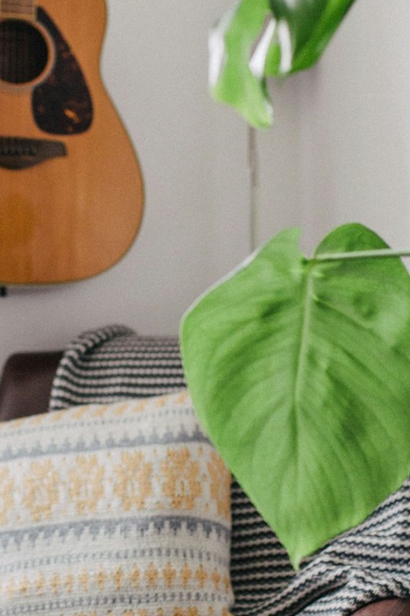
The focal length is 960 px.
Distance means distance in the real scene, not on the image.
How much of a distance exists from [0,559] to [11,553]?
0.05ft

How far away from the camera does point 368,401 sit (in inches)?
24.6

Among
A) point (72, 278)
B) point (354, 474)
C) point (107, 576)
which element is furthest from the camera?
point (72, 278)

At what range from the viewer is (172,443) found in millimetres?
1254

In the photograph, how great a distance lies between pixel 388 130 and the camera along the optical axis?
62.9 inches

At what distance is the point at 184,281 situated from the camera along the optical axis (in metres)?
1.83

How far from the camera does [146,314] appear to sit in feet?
5.88

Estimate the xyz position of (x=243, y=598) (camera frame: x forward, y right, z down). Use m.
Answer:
(1.32, 0.05, 0.39)

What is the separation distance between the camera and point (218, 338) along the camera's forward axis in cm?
64

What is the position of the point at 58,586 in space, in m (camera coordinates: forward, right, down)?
(1.18, -0.18, 0.34)

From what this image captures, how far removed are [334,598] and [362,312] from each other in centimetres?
62

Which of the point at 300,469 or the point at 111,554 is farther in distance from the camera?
the point at 111,554

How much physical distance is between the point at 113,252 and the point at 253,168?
36cm

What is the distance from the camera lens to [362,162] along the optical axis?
1.69 m

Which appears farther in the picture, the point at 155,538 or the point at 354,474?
the point at 155,538

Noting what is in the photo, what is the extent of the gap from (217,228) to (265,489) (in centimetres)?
126

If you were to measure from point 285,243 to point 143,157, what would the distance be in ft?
3.87

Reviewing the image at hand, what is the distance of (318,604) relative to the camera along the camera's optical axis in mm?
1193

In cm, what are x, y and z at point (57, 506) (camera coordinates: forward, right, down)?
(123, -19, 25)

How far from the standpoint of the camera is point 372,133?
1.65 metres

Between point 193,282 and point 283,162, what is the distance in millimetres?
308

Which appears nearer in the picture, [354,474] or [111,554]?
[354,474]

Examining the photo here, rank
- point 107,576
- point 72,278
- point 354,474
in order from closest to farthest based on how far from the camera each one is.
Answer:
point 354,474 < point 107,576 < point 72,278
